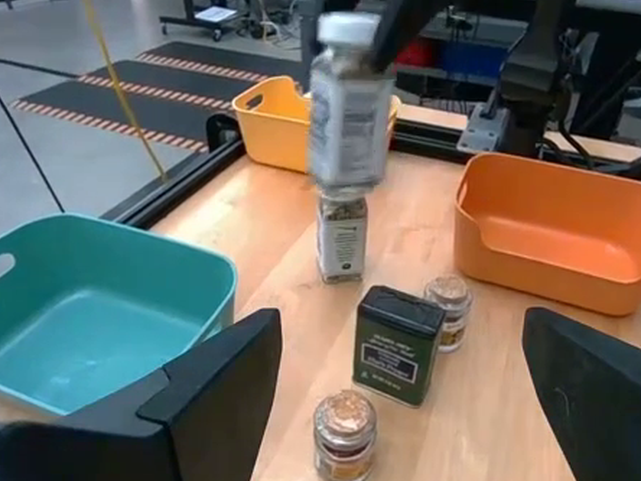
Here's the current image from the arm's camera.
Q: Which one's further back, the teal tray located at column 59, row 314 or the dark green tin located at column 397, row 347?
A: teal tray
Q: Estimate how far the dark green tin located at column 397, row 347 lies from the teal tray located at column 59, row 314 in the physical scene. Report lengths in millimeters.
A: 303
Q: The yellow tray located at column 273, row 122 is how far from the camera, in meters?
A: 0.590
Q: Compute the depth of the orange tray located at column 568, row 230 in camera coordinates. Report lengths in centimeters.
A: 51.5
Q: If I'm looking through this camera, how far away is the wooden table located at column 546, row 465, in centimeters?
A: 30.7
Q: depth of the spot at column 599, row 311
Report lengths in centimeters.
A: 41.5
